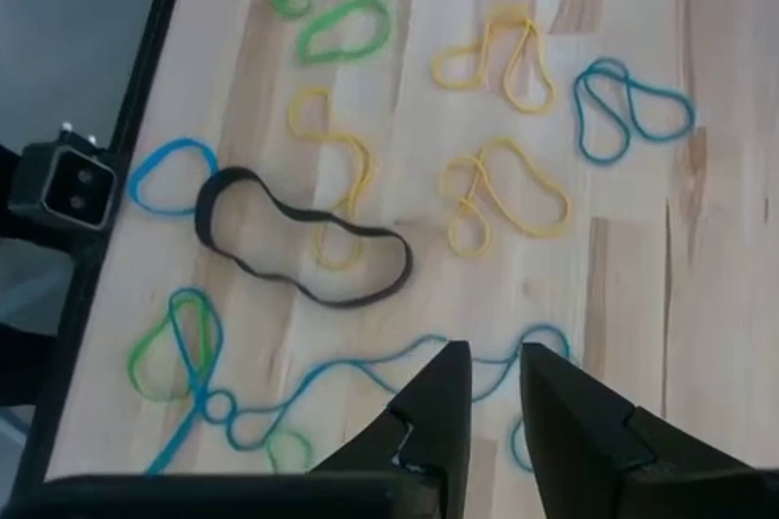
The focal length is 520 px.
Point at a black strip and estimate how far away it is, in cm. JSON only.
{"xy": [235, 174], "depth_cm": 34.5}
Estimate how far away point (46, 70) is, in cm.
148.1
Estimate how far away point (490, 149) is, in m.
0.328
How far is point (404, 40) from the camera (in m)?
0.356
